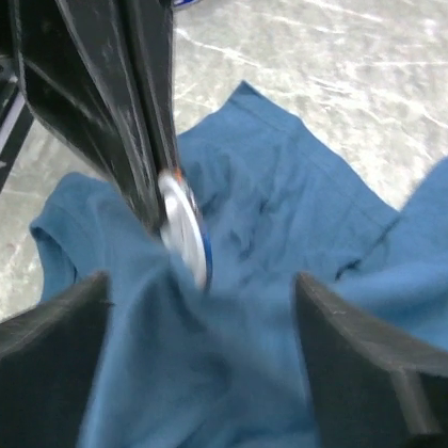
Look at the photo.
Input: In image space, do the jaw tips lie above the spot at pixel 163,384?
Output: yes
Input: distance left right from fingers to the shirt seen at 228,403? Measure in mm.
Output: right by 13 mm
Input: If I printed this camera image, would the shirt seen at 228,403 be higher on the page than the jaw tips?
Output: no
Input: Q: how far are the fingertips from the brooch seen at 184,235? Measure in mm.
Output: 18 mm
